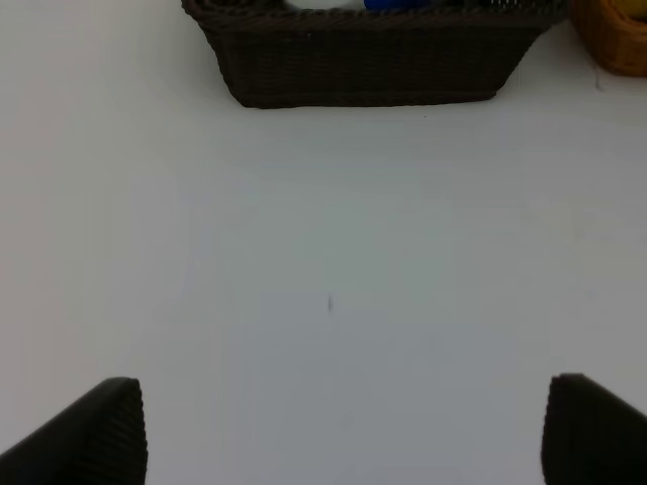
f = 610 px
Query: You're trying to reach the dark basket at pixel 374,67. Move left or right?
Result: right
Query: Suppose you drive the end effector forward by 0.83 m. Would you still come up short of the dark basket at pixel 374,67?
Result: no
